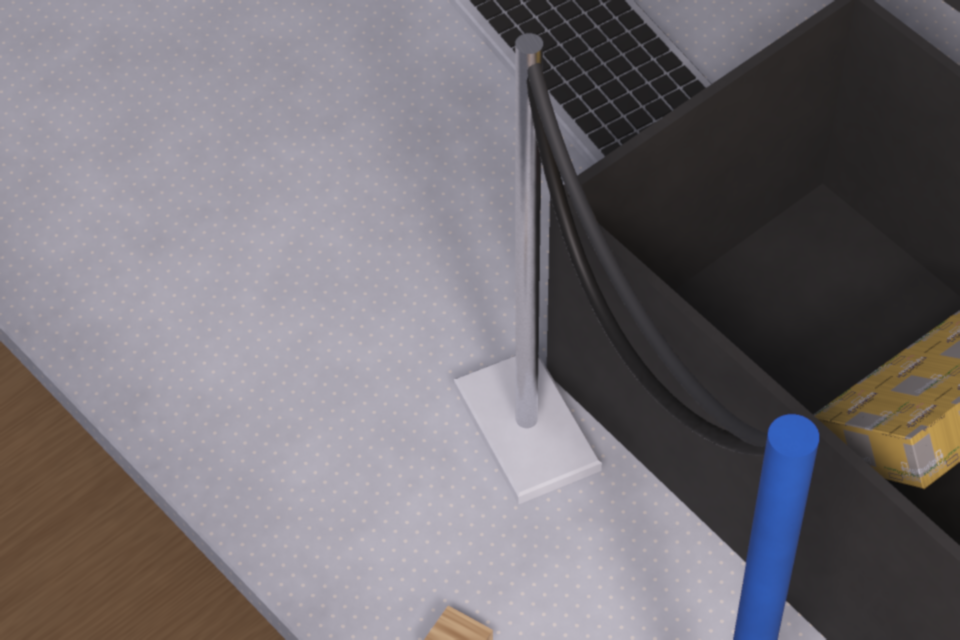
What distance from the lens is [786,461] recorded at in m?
1.151

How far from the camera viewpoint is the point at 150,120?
1.867 m

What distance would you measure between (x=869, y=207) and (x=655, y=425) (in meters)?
0.301

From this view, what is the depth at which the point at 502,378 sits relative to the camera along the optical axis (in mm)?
1693

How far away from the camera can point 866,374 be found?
1.705m

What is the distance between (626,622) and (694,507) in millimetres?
104

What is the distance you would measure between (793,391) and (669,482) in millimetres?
130

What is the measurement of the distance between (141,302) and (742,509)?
0.512 meters

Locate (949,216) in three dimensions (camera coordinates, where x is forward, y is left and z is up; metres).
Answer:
(1.697, -0.358, 0.079)

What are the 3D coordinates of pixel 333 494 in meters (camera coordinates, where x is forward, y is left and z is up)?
(1.653, 0.109, -0.130)

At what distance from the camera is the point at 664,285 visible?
1.488 metres

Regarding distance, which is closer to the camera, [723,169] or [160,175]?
[723,169]

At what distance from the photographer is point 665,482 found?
1.650 meters

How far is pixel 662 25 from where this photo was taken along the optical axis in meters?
1.922

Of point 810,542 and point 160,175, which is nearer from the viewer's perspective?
point 810,542

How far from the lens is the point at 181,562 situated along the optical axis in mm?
2375

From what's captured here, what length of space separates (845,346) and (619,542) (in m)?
0.248

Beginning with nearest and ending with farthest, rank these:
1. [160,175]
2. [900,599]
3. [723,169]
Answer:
[900,599], [723,169], [160,175]

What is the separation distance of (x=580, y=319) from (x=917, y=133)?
0.976ft

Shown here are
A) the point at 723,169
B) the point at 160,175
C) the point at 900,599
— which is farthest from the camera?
the point at 160,175

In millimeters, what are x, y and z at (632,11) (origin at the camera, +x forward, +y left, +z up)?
(1909, -131, 264)

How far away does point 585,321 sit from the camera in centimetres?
160.4

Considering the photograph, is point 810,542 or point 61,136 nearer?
point 810,542
